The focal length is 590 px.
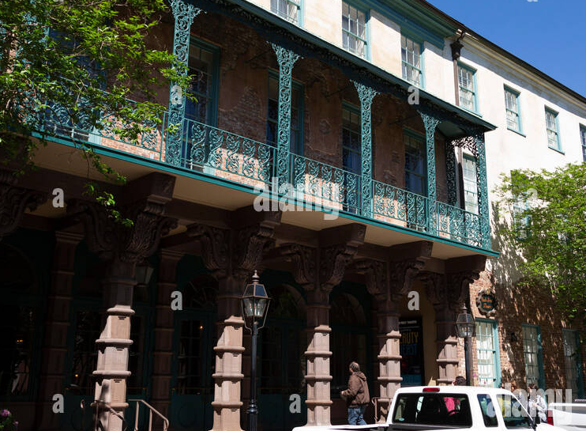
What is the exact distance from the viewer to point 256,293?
32.4 feet

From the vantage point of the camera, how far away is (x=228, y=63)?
44.9 ft

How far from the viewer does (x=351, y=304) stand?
18420 mm

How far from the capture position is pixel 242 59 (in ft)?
45.9

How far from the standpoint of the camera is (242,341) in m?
13.2

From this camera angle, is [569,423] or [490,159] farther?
[490,159]

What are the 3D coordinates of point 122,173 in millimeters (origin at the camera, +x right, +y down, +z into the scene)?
(-3045, -738, 10541)

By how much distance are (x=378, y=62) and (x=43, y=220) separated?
9810 millimetres

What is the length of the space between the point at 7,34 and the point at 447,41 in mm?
15066

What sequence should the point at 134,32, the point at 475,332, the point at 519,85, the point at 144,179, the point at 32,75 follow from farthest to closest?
the point at 519,85
the point at 475,332
the point at 144,179
the point at 134,32
the point at 32,75

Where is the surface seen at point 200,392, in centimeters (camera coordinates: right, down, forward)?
(-222, 427, 1407)

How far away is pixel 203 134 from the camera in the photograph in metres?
11.5

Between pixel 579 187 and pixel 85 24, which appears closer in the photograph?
pixel 85 24

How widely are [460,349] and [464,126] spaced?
6555 mm

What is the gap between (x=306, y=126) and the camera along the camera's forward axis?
1501cm

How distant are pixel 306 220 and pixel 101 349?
5.35 m

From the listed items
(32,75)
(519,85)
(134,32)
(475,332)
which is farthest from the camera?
(519,85)

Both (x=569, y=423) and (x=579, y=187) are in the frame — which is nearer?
(x=569, y=423)

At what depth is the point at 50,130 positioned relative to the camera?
9071mm

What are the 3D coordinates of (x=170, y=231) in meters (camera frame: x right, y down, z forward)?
(-2.60, 0.35, 12.59)

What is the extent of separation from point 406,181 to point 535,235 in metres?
5.67

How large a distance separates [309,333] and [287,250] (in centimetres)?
200

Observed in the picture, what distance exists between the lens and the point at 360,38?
16.5m
